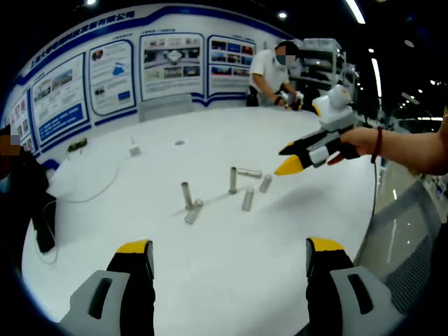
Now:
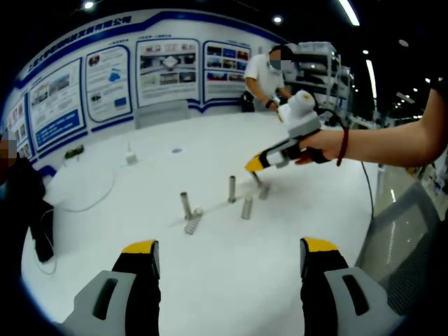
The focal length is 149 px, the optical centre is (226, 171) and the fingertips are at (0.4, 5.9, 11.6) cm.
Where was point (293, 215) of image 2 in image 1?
[294, 210]
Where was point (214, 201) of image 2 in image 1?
[215, 192]
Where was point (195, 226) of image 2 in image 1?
[195, 216]
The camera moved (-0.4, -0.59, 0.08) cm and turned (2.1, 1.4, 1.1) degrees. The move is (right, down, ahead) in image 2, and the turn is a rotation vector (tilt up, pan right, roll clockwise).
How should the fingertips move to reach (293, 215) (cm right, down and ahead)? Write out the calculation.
Same point in image 1: (294, 210)
Lens distortion: small
Without the rotation = (294, 210) rotated by (-2.1, -1.4, -1.1) degrees = (291, 214)
Shift in x = 291 - 293 = -2 px, too small to triangulate
Depth ~ 26.2 cm
Right of the camera ~ 13.1 cm
Down from the camera ~ 8.7 cm
From the fingertips = (right, down, depth) - fingertips = (13.1, 8.7, 26.2) - (0.4, 5.9, 11.6) = (12.7, 2.8, 14.6) cm
Would closing now pinch that exact spot? no
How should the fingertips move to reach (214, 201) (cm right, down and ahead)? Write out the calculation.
Same point in image 1: (215, 192)
Lens distortion: small
Without the rotation = (215, 192) rotated by (-2.1, -1.4, -1.1) degrees = (212, 198)
Shift in y = 198 - 201 = -3 px, too small to triangulate
Depth ~ 30.2 cm
Right of the camera ~ -2.6 cm
Down from the camera ~ 6.3 cm
From the fingertips = (right, down, depth) - fingertips = (-2.6, 6.3, 30.2) - (0.4, 5.9, 11.6) = (-3.0, 0.4, 18.6) cm
Would closing now pinch that exact spot? no
